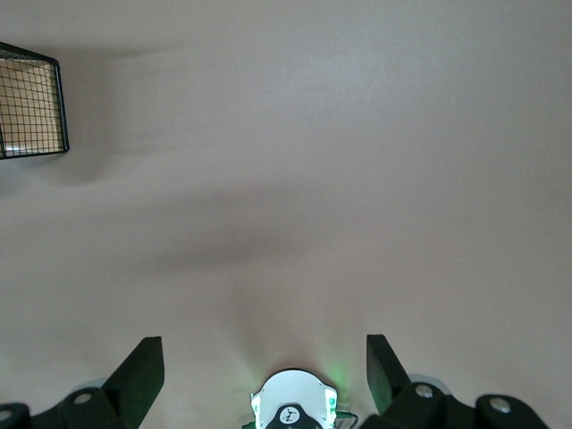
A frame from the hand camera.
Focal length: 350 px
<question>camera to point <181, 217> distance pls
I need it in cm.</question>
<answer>66.2 centimetres</answer>
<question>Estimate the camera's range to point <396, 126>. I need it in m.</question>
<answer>0.614 metres</answer>
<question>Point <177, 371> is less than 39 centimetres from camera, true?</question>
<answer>no</answer>
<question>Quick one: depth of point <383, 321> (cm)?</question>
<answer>71.3 centimetres</answer>
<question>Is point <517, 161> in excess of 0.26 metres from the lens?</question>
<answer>yes</answer>
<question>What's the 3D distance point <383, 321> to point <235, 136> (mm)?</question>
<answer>473 millimetres</answer>
